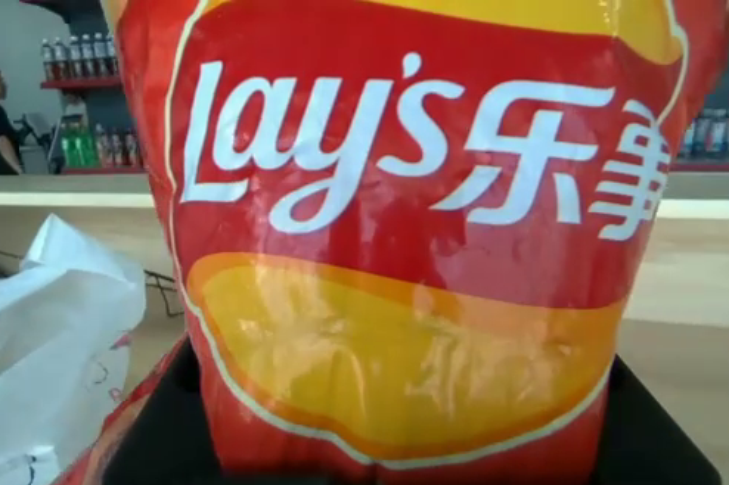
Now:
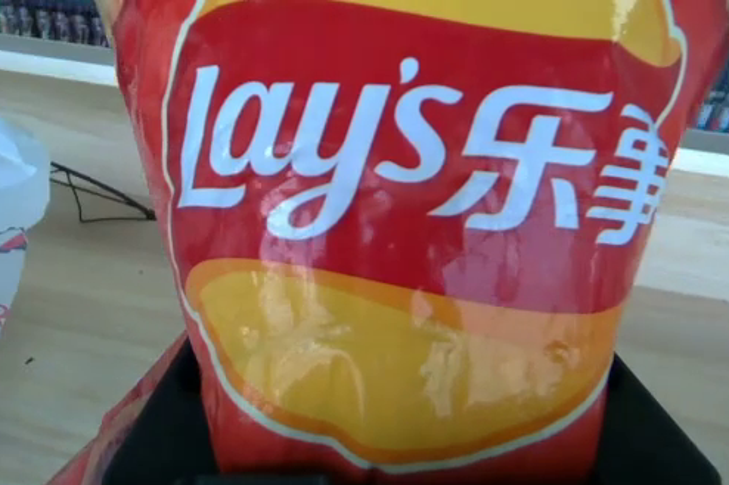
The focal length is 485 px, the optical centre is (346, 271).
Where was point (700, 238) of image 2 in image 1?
[715, 273]
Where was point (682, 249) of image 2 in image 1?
[701, 285]
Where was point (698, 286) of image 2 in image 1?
[728, 318]
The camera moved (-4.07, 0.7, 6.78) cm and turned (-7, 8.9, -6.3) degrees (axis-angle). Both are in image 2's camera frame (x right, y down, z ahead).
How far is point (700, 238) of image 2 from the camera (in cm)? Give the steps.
In image 1: (715, 273)
Lens distortion: small
With the camera's turn undone = (715, 273) rotated by (7, -8.9, 6.3) degrees = (609, 249)
Shift in x = 609 - 700 = -91 px
Pixels from centre = 609 - 346 = 263 px
Depth = (focal length · move right - pixels from centre · move ahead) / shift = (485 · (-4.07) - 263 · 6.78) / (-91) = (-1973.95 - 1783.14) / (-91) = -3757.09 / (-91) = 41.3 cm
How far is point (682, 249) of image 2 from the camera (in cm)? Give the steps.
In image 1: (701, 285)
Lens distortion: small
With the camera's turn undone = (701, 285) rotated by (7, -8.9, 6.3) degrees = (596, 259)
Shift in x = 596 - 682 = -86 px
Pixels from centre = 596 - 346 = 250 px
Depth = (focal length · move right - pixels from centre · move ahead) / shift = (485 · (-4.07) - 250 · 6.78) / (-86) = (-1973.95 - 1695) / (-86) = -3668.95 / (-86) = 42.7 cm
